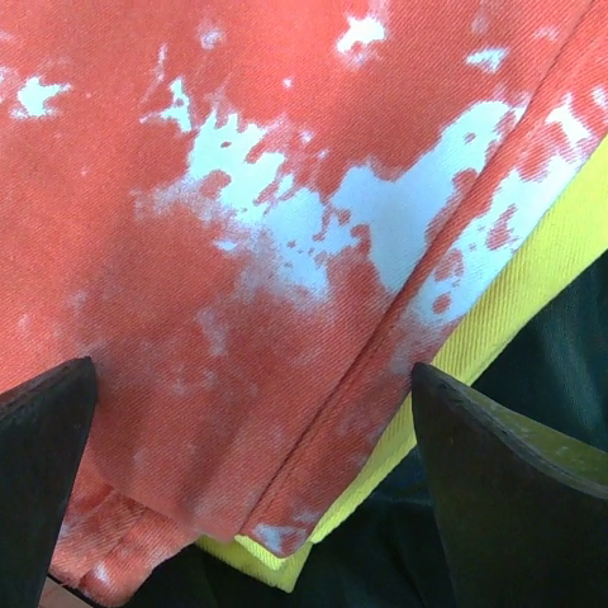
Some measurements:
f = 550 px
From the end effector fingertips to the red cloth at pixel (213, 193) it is 5.1 cm.
